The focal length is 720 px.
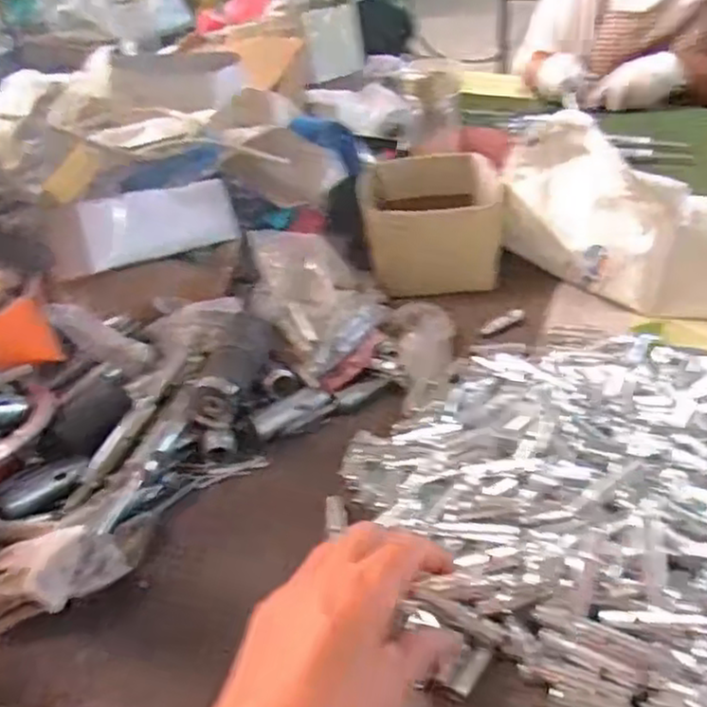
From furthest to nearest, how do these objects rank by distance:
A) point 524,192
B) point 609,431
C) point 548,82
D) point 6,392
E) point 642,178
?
point 548,82 > point 524,192 > point 642,178 > point 6,392 > point 609,431

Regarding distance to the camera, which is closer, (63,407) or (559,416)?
(559,416)

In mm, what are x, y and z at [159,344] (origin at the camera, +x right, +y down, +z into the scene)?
(-173, -8, 642)

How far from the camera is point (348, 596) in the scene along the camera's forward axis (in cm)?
34.0

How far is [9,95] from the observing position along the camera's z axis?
807 millimetres

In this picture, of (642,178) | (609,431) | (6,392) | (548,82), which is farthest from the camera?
(548,82)

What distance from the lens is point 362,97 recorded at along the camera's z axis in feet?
3.610

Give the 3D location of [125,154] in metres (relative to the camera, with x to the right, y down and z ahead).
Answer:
(-0.206, -0.180, 0.649)

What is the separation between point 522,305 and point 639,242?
137mm

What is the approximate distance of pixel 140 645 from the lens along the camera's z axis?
0.476 meters

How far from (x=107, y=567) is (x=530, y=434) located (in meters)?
0.294

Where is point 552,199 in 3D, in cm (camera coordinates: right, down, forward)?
(19.8, -15.3, 71.3)

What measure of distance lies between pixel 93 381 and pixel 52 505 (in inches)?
4.44

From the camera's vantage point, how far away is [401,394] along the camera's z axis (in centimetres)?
64.6

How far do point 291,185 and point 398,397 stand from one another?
0.263m

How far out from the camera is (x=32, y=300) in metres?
0.588

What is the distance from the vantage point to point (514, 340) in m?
0.694

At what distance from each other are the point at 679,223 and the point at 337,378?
1.098ft

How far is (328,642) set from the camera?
0.329m

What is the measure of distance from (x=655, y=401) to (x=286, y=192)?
430mm

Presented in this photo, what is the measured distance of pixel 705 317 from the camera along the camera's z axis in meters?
0.671

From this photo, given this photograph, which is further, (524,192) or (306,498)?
(524,192)
